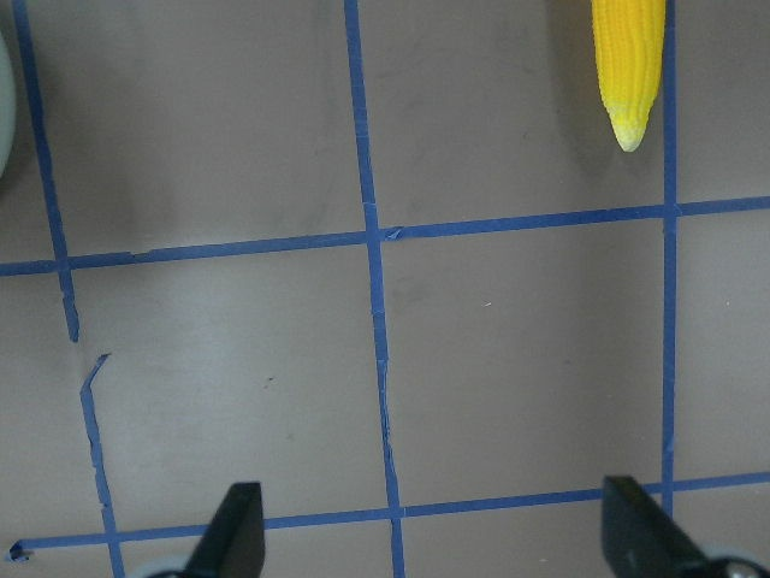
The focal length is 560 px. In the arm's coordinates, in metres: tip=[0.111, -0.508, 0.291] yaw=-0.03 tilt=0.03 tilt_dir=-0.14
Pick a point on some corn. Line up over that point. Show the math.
Corn: at (627, 24)
Going straight down, the gripper lands at: (395, 323)
Error right in the image ≈ 0.162 m
Error up in the image ≈ 0.212 m
Image right, in the arm's axes = (cos(yaw), sin(yaw)) = (cos(-0.03), sin(-0.03)) = (1.000, -0.030)
Image up, in the arm's axes = (-sin(yaw), cos(yaw)) = (0.030, 1.000)
Move = error right × image right + error up × image up = 0.162 × (1.000, -0.030) + 0.212 × (0.030, 1.000) = (0.168, 0.207) m
New position = tip + move = (0.111, -0.508) + (0.168, 0.207) = (0.279, -0.301) m
Distance to move = √(0.168² + 0.207²) = 0.267 m
Already lined up (within 0.02 m)? 0.267 ≥ 0.02, so no
